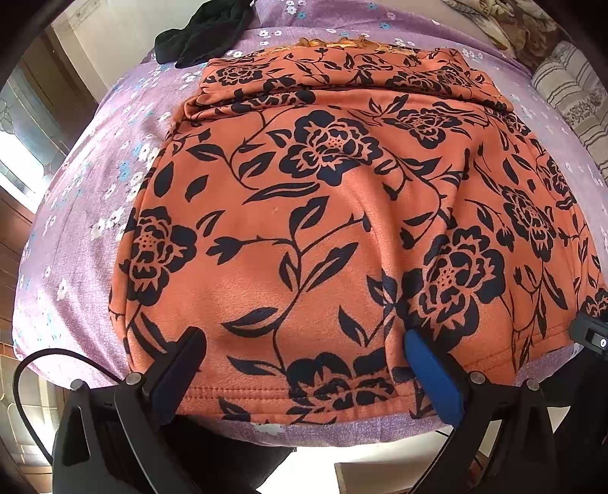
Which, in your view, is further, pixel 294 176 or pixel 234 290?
pixel 294 176

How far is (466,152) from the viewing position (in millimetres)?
132

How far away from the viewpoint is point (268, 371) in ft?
0.36

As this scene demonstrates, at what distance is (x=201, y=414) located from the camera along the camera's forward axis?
103 millimetres

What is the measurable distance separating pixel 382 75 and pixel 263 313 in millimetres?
263

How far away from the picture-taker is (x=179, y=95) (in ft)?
0.87

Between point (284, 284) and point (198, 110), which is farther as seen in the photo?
point (198, 110)

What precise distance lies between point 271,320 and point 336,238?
5.8 cm

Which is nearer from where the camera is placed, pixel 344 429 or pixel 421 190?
pixel 344 429

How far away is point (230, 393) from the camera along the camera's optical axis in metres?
0.11

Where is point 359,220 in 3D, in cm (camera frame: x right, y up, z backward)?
(3.3, 2.4, -13.4)

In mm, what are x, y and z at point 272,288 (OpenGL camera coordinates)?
(-16, -14, -123)

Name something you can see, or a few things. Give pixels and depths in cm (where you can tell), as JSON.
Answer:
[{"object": "purple bedsheet", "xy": [76, 212]}, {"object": "orange floral garment", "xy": [323, 212], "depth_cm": 13.9}]

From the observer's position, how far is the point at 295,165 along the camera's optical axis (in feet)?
0.50

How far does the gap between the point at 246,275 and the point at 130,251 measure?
0.286 feet

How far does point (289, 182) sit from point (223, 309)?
9.0 centimetres

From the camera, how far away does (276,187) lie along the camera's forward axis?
0.483 feet

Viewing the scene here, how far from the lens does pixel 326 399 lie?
0.10 meters
